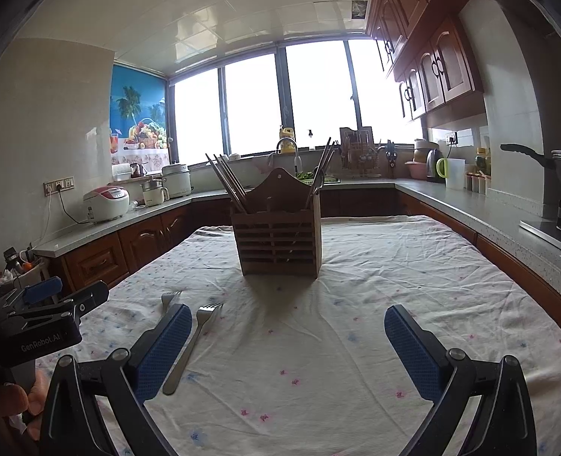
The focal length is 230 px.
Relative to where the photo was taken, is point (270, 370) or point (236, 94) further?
point (236, 94)

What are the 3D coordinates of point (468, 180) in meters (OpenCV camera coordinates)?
(0.944, -0.256, 0.855)

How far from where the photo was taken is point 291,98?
1971mm

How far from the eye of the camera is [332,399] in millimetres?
153

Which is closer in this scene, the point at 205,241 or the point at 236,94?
the point at 205,241

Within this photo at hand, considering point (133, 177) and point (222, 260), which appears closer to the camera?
point (222, 260)

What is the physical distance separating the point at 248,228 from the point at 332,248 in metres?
0.200

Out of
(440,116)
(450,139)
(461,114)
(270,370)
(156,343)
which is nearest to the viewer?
(156,343)

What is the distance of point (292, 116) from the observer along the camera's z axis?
6.610ft

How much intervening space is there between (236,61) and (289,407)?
266.7cm

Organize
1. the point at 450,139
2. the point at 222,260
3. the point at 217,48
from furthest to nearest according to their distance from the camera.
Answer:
the point at 217,48, the point at 450,139, the point at 222,260

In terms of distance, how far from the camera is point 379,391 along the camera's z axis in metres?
0.149

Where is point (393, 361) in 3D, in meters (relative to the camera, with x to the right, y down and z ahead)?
(0.111, 0.131, 0.179)

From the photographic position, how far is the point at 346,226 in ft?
2.102

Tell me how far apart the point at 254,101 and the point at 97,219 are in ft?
5.836

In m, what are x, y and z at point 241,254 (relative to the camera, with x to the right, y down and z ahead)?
(-0.070, 0.048, 0.413)

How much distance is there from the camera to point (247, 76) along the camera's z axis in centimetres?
200.6

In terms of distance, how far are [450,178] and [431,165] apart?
15.24 inches

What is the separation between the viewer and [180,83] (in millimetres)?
2153

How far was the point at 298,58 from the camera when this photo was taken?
1.843m

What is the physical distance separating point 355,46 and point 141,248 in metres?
2.501

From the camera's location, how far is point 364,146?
5.235ft

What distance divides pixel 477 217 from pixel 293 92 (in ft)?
6.702
